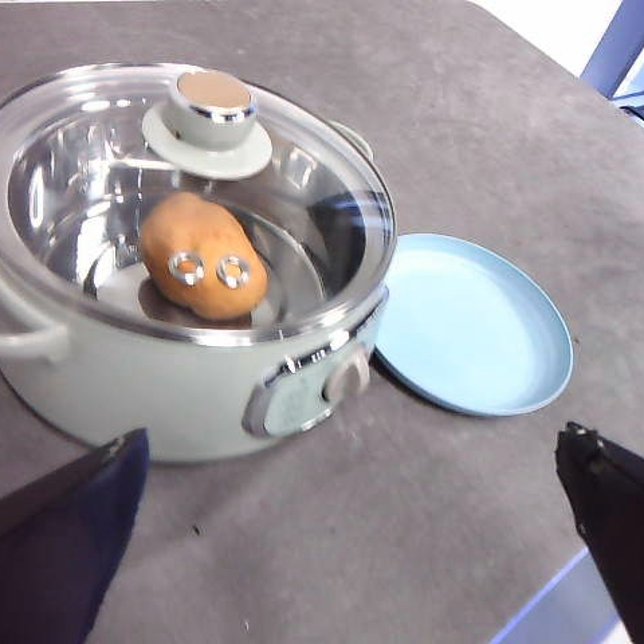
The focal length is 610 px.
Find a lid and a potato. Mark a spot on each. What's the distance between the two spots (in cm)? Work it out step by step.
Lid: pixel (185, 201), depth: about 39.7 cm
Potato: pixel (201, 255), depth: about 37.0 cm
Difference across the image: about 4.2 cm
Depth difference = 39.7 - 37.0 = 2.7 cm
Total distance = sqrt(difference across the image^2 + depth difference^2) = sqrt(4.2^2 + 2.7^2) = 5.0 cm
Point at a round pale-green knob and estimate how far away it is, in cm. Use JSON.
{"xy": [213, 108], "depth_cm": 31.5}
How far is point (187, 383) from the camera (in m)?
0.307
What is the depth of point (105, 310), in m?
0.283
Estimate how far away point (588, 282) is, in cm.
64.9
